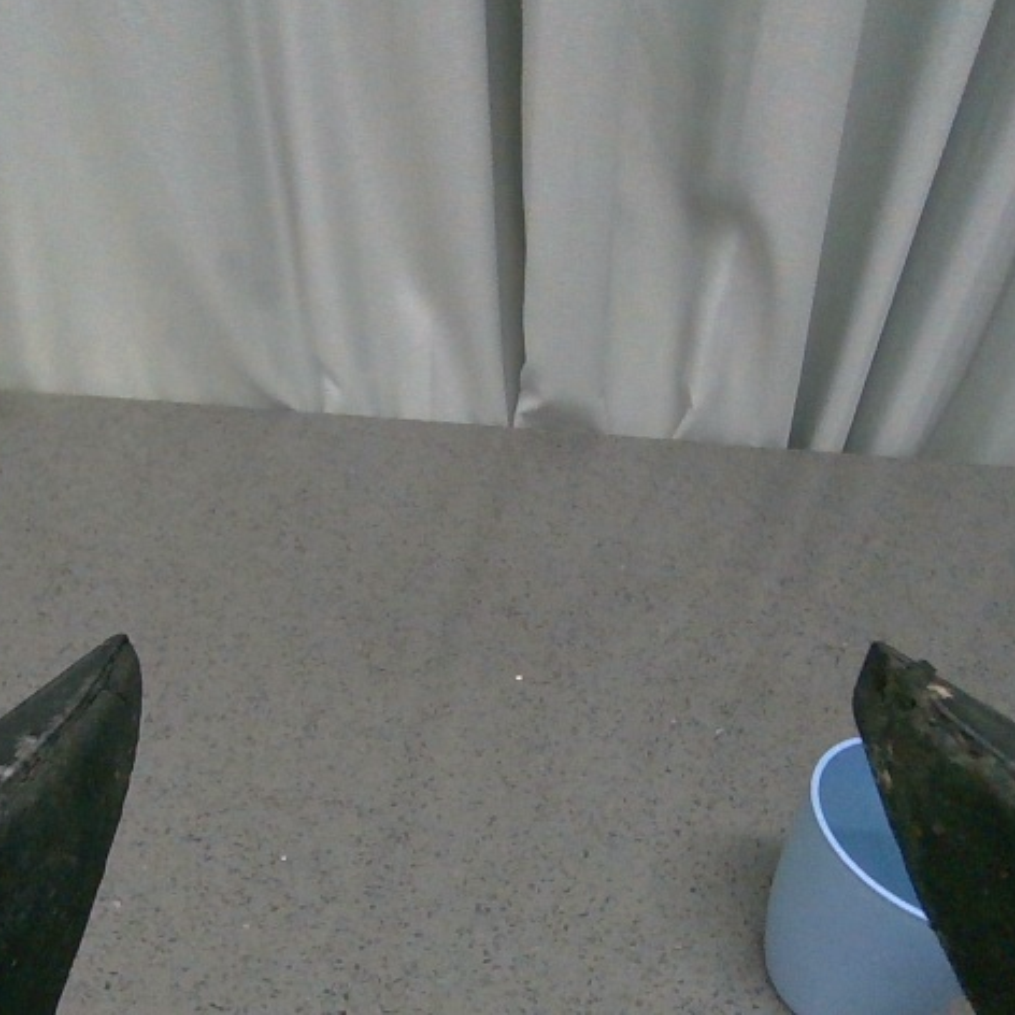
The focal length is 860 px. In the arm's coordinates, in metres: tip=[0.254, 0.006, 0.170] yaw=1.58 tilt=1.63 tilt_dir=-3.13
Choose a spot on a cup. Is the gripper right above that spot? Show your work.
Cup: pixel (846, 897)
Where the gripper would land: below the image
Offset right in the image: about 0.135 m
Offset up in the image: about 0.110 m
Image right, in the arm's axes = (cos(yaw), sin(yaw)) = (cos(1.58), sin(1.58)) = (-0.009, 1.000)
Image up, in the arm's axes = (-sin(yaw), cos(yaw)) = (-1.000, -0.009)
Move = offset right * image right + offset up * image up = 0.135 * (-0.009, 1.000) + 0.110 * (-1.000, -0.009) = (-0.111, 0.134) m
New position = tip + move = (0.254, 0.006) + (-0.111, 0.134) = (0.143, 0.140) m
Distance to move = sqrt((-0.111)^2 + 0.134^2) = 0.174 m
Lined up (within 0.02 m)? 0.174 >= 0.02, so no
